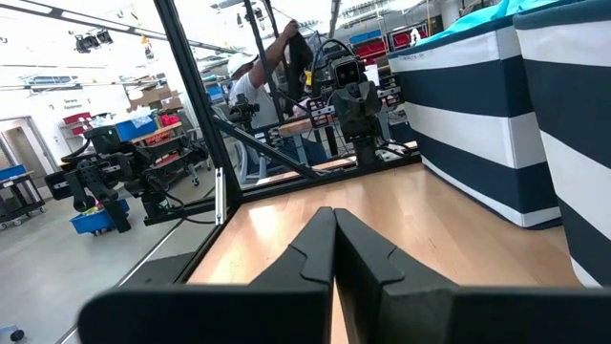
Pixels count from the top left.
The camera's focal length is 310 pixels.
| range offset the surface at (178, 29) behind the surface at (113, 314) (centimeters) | 64.5 |
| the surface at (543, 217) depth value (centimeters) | 38.3 |
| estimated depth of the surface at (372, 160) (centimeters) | 76.0 |
